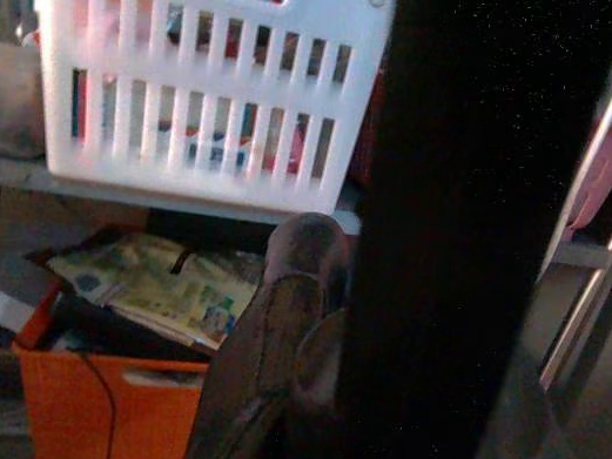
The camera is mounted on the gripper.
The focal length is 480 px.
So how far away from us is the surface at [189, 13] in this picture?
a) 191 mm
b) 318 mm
b)

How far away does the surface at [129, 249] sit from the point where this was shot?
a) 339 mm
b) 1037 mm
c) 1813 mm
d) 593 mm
d)

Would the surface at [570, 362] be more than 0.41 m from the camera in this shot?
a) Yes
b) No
a)

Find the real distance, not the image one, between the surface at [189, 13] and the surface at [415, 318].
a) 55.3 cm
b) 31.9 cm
b)

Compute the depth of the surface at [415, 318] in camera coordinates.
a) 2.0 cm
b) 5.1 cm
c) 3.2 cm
b)

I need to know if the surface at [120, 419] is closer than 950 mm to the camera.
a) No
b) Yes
b)

